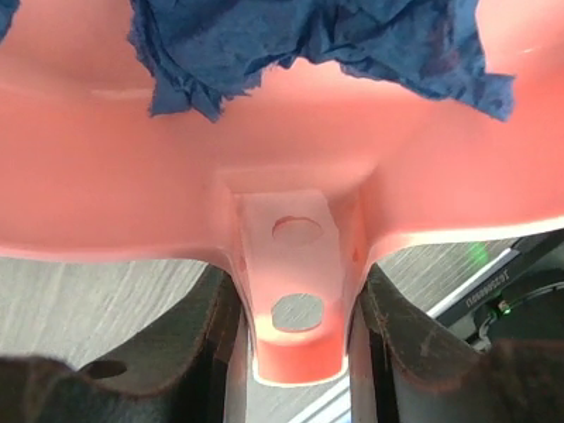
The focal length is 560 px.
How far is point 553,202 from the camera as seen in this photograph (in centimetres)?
9.1

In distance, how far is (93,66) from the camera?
10.1 centimetres

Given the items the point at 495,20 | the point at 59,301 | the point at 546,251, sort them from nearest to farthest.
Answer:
the point at 495,20, the point at 59,301, the point at 546,251

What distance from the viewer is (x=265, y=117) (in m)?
0.10

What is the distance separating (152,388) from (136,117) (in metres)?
0.06

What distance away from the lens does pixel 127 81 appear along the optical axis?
10.4 cm

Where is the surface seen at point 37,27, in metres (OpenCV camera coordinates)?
(-0.041, -0.031, 0.094)

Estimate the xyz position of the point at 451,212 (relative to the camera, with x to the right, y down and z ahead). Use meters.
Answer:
(0.030, 0.000, 0.095)

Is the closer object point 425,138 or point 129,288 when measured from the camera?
point 425,138

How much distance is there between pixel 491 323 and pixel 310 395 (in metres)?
0.14

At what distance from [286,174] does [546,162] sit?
4.5 centimetres

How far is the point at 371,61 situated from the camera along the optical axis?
0.271 feet

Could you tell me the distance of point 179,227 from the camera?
0.10m

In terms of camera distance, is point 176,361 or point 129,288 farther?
point 129,288

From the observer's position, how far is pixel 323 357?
0.14 metres

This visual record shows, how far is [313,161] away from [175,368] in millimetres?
44

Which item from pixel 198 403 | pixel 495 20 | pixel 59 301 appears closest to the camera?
pixel 198 403

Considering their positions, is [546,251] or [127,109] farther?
[546,251]

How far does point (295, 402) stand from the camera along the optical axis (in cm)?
39.3

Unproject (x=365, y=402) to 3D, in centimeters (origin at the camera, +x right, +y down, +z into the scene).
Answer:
(1.5, 3.4, 9.9)

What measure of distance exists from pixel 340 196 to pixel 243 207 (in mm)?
18

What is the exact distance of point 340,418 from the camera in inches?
17.54

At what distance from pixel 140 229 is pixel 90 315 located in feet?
0.52
